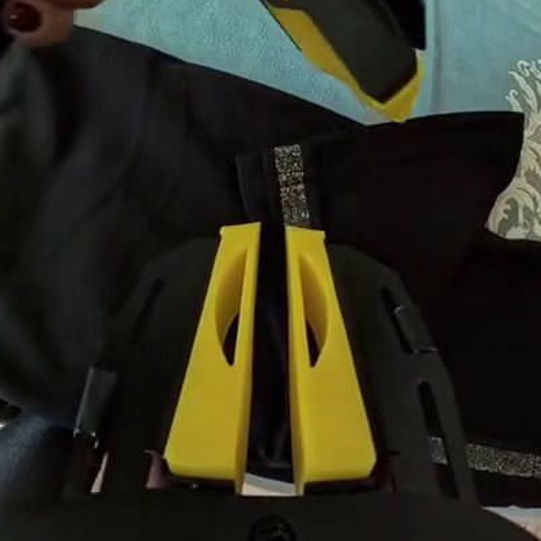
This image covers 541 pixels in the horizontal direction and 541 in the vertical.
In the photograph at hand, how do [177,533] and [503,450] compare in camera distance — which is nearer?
[177,533]

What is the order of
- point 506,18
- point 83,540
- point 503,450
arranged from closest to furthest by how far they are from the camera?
point 83,540 < point 503,450 < point 506,18

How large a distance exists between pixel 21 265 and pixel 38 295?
0.023m

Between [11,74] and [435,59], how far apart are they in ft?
1.096

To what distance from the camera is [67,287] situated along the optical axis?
21.0 centimetres

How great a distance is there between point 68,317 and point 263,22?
261 millimetres

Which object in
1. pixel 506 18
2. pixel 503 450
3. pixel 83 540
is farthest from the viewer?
pixel 506 18

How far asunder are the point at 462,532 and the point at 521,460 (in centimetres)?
22.8

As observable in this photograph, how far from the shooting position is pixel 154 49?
0.244 metres

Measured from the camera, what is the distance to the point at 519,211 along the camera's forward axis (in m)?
0.252

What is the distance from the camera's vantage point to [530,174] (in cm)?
25.9

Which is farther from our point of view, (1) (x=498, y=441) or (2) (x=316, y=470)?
(1) (x=498, y=441)

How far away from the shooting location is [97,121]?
8.74 inches

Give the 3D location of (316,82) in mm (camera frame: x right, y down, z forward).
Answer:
(34, -138, 258)

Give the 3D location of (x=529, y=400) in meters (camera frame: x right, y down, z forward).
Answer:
(0.175, 0.090, 0.217)

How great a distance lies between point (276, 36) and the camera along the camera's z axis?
265 millimetres

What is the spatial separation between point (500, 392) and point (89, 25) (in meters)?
0.420

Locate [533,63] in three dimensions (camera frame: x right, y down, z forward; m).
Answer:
(0.258, -0.196, 0.285)

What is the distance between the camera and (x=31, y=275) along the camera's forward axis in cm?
21.1

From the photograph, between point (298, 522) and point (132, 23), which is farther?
point (132, 23)

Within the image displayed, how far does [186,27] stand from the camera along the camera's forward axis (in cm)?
26.3

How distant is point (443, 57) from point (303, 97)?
13.6cm

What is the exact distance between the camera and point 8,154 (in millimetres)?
212
